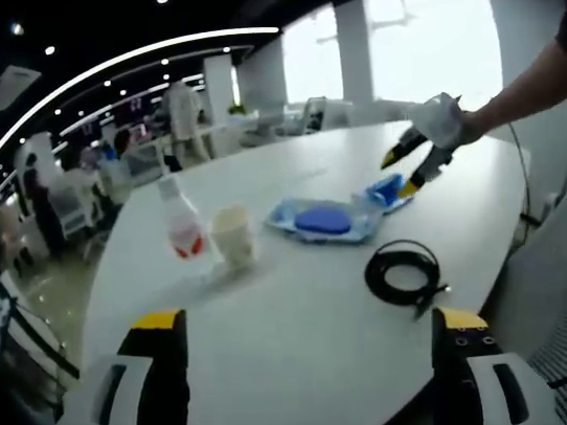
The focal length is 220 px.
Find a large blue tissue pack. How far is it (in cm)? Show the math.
Position in the image: (324, 220)
Edge pixels: (266, 219), (381, 219)
Apparent size = 381 - 266 = 115 px
True size: about 22.2 cm
Distance = focal length * true size / apparent size = 220 * 22.2 / 115 = 42.5 cm
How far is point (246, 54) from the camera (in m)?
4.859
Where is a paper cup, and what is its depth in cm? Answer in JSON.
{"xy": [232, 235], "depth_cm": 29.9}
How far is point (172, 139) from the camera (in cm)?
224.0
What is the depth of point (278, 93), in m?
4.509
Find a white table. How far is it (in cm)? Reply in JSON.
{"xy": [277, 368], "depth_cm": 19.8}
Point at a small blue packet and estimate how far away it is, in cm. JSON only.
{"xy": [385, 191], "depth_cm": 47.0}
